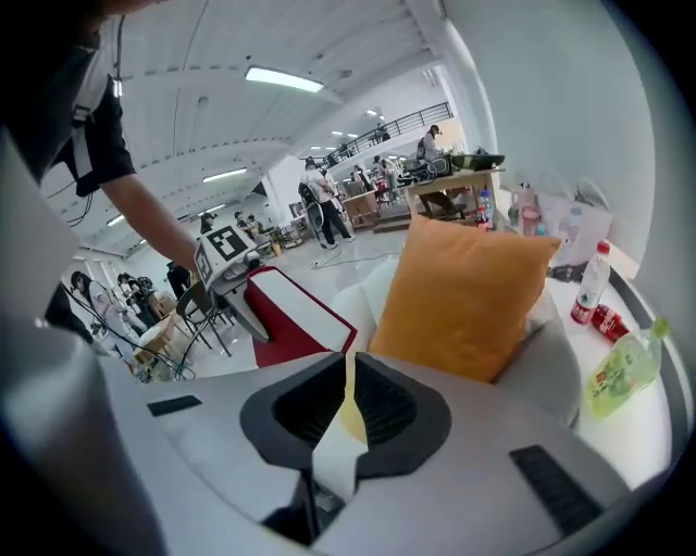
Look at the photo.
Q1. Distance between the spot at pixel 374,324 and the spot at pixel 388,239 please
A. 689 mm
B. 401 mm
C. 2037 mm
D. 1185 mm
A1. C. 2037 mm

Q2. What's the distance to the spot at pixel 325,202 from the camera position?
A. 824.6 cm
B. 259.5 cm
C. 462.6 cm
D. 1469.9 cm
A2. B. 259.5 cm

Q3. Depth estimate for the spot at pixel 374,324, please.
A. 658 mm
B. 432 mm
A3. A. 658 mm

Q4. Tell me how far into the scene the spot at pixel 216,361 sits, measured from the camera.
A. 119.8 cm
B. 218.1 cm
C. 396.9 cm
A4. A. 119.8 cm

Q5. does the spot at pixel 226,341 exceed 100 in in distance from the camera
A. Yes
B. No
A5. B. No

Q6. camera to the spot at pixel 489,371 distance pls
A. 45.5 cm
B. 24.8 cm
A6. B. 24.8 cm

